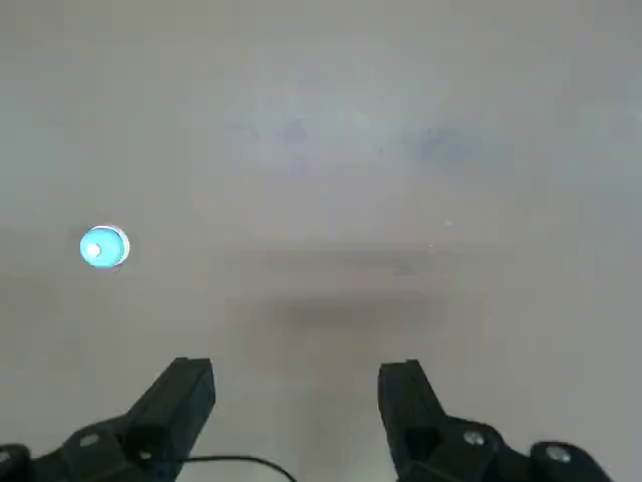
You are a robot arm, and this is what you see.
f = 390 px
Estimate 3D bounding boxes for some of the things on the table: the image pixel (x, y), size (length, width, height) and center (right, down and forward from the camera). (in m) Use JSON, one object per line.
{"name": "light blue round cap", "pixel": [100, 247], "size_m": [0.058, 0.053, 0.037], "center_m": [-0.318, 0.009, 0.571]}

